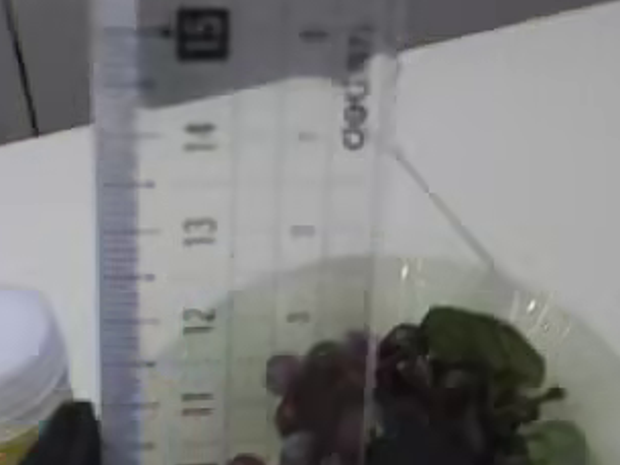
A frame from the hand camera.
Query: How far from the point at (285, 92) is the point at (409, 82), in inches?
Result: It's about 26.5in.
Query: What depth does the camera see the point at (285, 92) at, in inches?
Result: The point at (285, 92) sits about 4.5in away.
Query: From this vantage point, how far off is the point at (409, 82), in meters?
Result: Its depth is about 0.776m.
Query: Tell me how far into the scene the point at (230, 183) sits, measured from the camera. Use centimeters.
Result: The camera is 11.5cm from the point at (230, 183).
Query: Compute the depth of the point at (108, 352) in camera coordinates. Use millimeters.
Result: Depth: 115mm.
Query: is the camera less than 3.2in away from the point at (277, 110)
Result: No.
